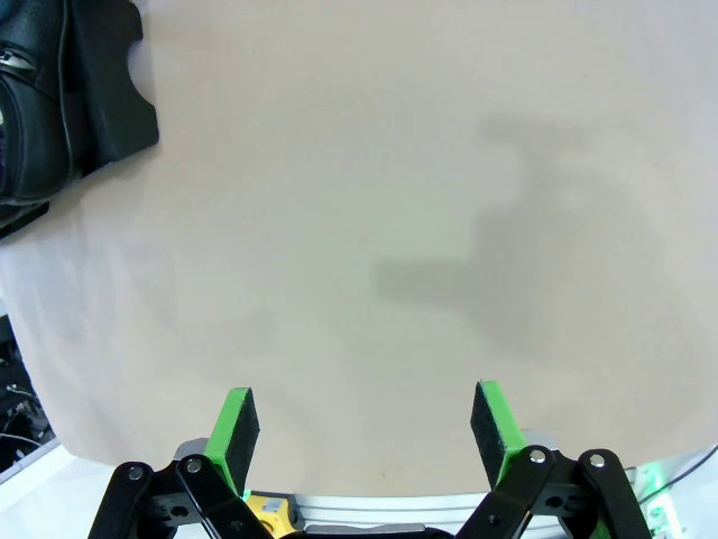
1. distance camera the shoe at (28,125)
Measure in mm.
It's 217 millimetres away.
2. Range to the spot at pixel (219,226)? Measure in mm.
Maybe 344 millimetres.
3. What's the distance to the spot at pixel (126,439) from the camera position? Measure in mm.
It's roughly 467 millimetres from the lens.
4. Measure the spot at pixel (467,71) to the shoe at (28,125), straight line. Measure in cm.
My estimate is 32.8 centimetres.
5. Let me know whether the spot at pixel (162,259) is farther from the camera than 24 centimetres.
yes
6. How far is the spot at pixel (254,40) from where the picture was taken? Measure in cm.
About 29.5 centimetres from the camera.
